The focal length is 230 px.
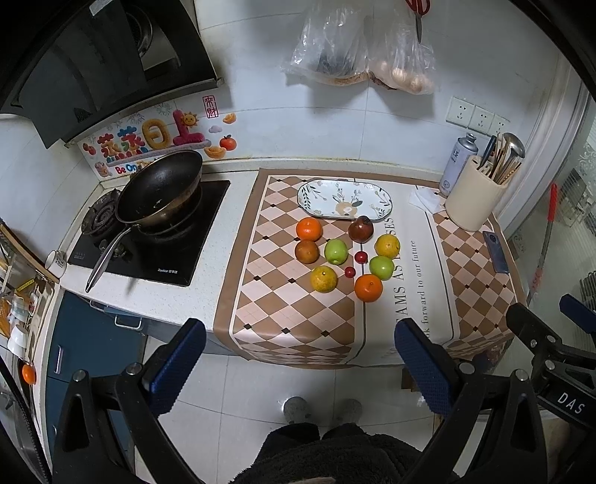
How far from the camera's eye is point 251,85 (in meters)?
0.523

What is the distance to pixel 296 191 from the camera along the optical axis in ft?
2.326

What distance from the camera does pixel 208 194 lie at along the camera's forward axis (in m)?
0.721

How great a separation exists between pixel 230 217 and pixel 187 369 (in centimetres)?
61.7

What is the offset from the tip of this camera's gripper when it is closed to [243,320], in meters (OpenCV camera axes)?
(-0.125, 0.117, 0.355)

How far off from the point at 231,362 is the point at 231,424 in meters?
0.372

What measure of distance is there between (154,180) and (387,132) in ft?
2.603

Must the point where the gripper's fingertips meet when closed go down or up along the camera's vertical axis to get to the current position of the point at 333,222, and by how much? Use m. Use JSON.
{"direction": "up", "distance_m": 0.120}

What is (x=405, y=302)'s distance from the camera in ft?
1.606

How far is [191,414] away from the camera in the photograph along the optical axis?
952 mm

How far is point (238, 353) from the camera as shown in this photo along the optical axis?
1.997ft

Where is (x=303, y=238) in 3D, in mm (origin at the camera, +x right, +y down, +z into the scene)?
(10, -35, 573)

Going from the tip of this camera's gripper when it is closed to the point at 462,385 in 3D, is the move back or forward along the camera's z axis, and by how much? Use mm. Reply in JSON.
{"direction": "back", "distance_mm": 73}

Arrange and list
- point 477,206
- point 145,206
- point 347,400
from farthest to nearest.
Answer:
point 347,400 → point 145,206 → point 477,206

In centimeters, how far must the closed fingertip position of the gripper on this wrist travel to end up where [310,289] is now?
39.8

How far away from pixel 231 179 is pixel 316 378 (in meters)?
1.040

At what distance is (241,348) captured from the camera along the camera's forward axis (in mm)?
533

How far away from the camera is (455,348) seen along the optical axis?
18.82 inches

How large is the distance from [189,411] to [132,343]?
20.70 inches

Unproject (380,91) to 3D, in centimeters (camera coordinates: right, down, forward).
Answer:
(22.9, -46.3, 50.4)

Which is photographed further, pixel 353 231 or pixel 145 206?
pixel 145 206

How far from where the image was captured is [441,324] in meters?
0.450

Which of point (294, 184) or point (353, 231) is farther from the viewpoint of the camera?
point (294, 184)

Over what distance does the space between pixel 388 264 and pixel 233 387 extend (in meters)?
1.069

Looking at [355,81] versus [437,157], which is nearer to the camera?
[355,81]

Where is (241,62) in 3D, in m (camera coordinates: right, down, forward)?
(-0.161, -0.529, 0.456)

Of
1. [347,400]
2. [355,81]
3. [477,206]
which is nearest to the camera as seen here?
[355,81]
